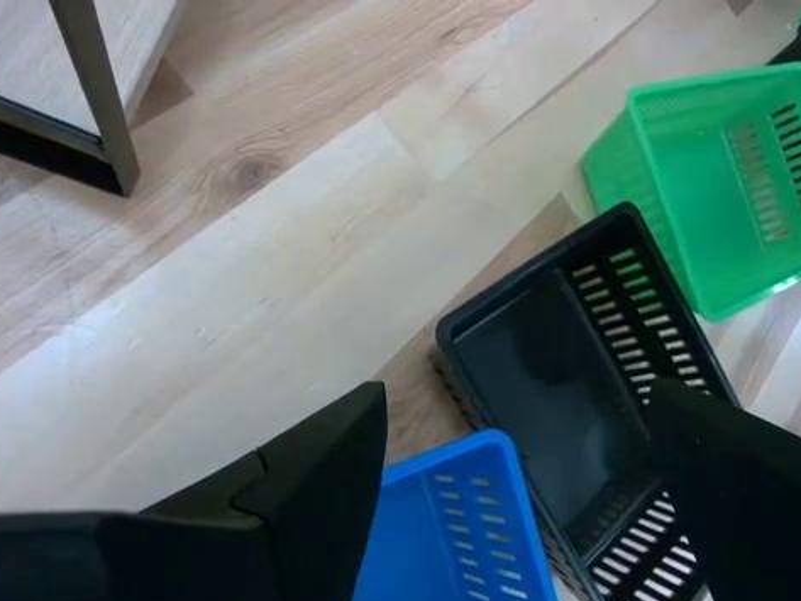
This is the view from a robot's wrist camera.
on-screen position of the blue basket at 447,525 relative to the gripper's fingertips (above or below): below
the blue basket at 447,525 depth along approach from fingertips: 3.4 in
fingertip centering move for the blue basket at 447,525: 0.7 in to the left, 4.2 in down
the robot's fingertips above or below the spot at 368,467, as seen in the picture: above
